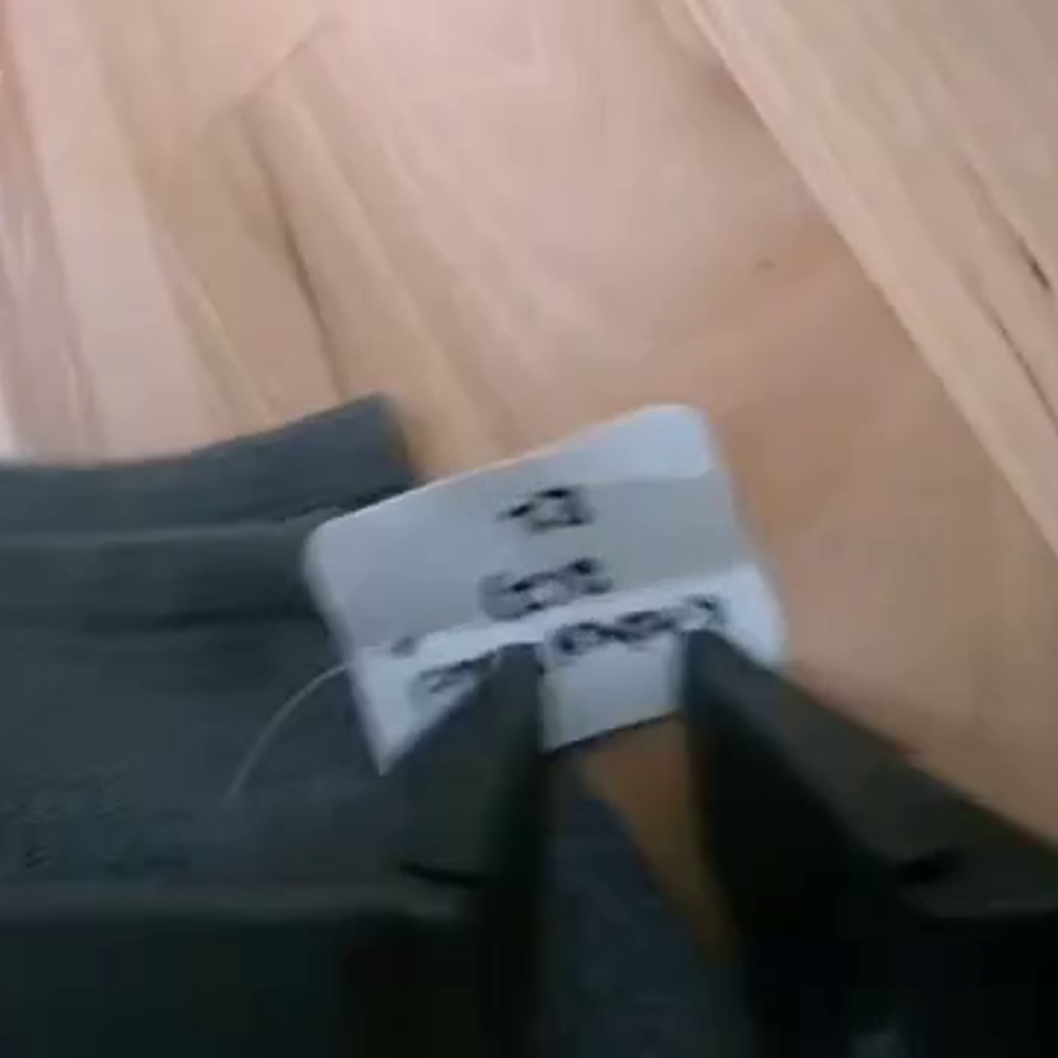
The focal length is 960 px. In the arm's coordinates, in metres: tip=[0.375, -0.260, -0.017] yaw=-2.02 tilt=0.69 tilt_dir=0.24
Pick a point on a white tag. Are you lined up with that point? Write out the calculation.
White tag: at (551, 574)
Going straight down, the gripper lands at: (615, 703)
Offset right in the image ≈ -0.002 m
Offset up in the image ≈ 0.013 m
Image right, in the arm's axes = (cos(yaw), sin(yaw)) = (cos(-2.02), sin(-2.02)) = (-0.434, -0.901)
Image up, in the arm's axes = (-sin(yaw), cos(yaw)) = (0.901, -0.434)
Move = offset right × image right + offset up × image up = -0.002 × (-0.434, -0.901) + 0.013 × (0.901, -0.434) = (0.013, -0.004) m
Target = tip + move = (0.375, -0.260) + (0.013, -0.004) = (0.388, -0.264) m
Length of the move = √(0.013² + (-0.004)²) = 0.014 m
Lined up (within 0.02 m)? 0.014 < 0.02, so yes
